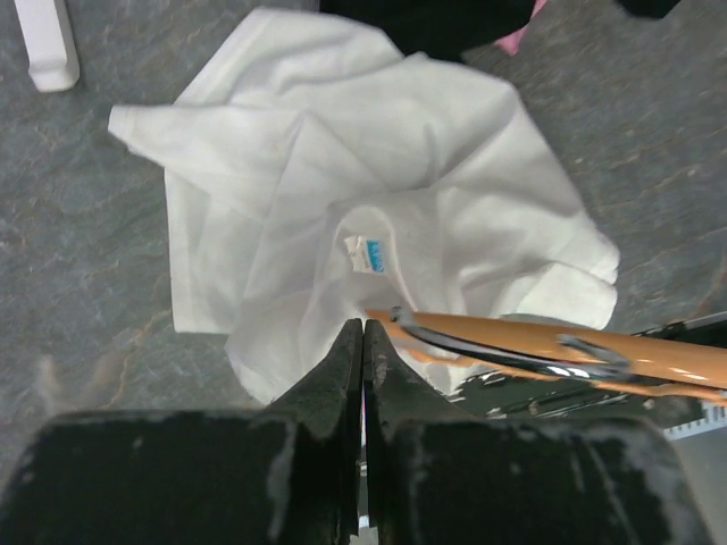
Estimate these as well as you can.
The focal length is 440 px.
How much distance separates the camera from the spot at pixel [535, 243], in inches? The depth of the spot at pixel [535, 243] is 17 in.
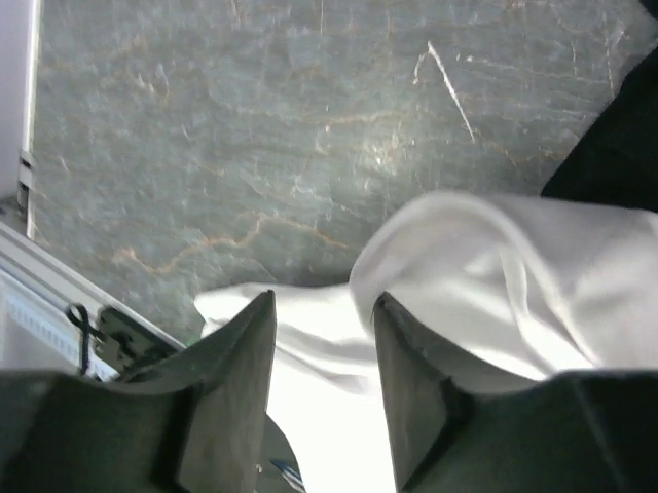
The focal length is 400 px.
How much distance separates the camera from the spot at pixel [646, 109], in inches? The depth of the spot at pixel [646, 109] is 8 in.
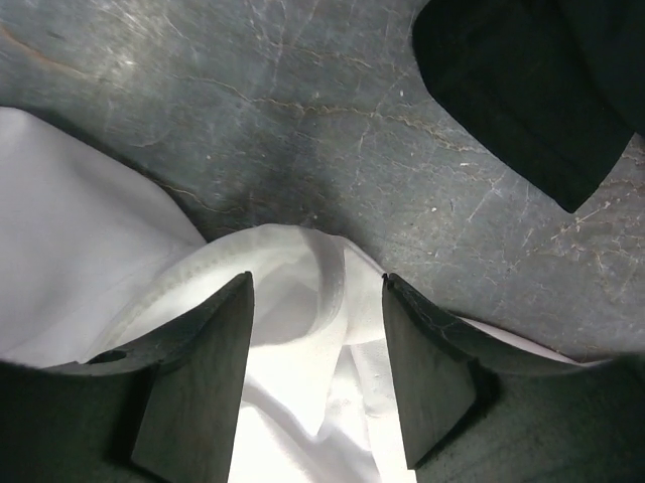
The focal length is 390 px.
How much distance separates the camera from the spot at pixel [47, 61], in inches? The depth of the spot at pixel [47, 61] is 6 in.
